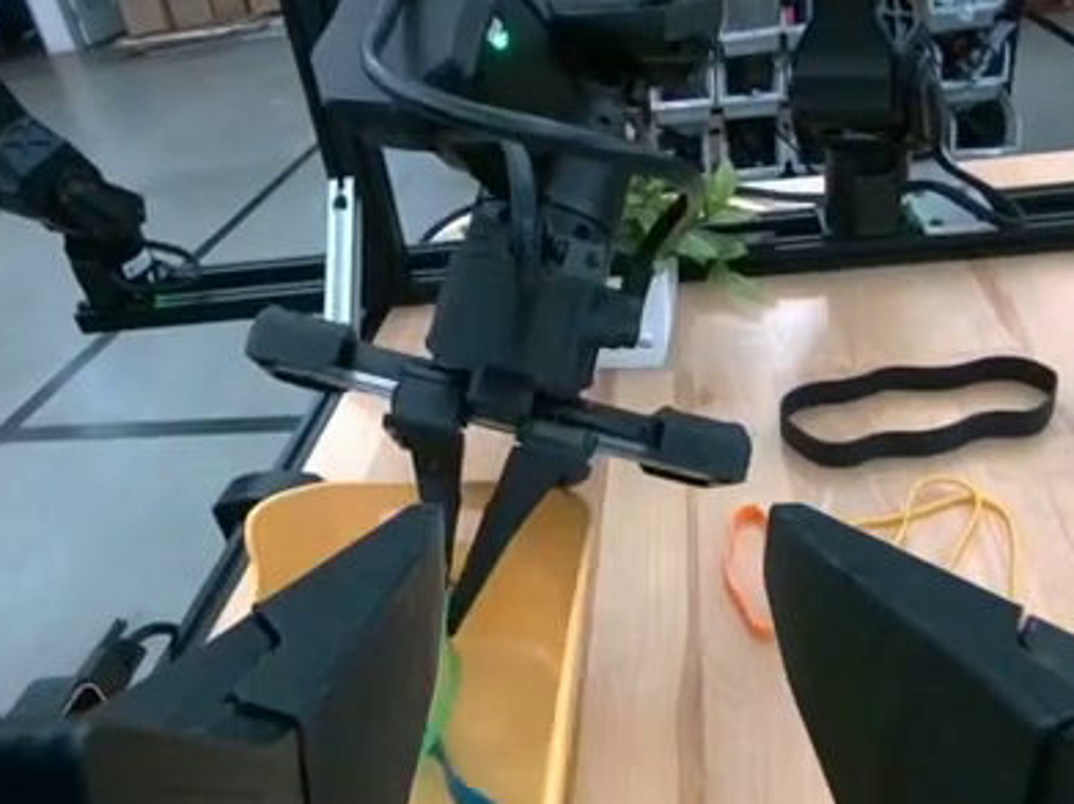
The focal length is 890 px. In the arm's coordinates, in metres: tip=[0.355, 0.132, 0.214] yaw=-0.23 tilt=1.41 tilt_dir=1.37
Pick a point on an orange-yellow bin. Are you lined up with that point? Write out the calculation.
Orange-yellow bin: at (520, 640)
Where the gripper would land if lowered straight down: below the image
Error right in the image ≈ -0.051 m
Error up in the image ≈ 0.191 m
Image right, in the arm's axes = (cos(yaw), sin(yaw)) = (cos(-0.23), sin(-0.23)) = (0.974, -0.228)
Image up, in the arm's axes = (-sin(yaw), cos(yaw)) = (0.228, 0.974)
Move = error right · image right + error up · image up = -0.051 · (0.974, -0.228) + 0.191 · (0.228, 0.974) = (-0.006, 0.198) m
Target = tip + move = (0.355, 0.132) + (-0.006, 0.198) = (0.349, 0.330) m
Distance to move = √((-0.006)² + 0.198²) = 0.198 m
Lined up (within 0.02 m)? 0.198 ≥ 0.02, so no
